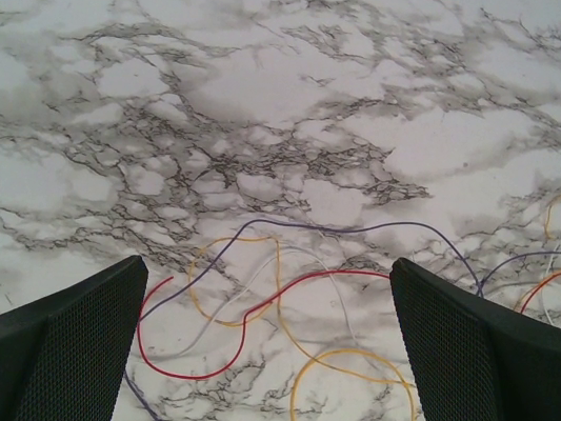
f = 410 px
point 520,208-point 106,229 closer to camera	Point 106,229
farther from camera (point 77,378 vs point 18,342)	Point 77,378
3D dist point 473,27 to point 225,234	378 millimetres
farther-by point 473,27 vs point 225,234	141 millimetres
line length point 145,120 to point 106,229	99 millimetres
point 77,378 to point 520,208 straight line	426 millimetres
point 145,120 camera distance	347 millimetres
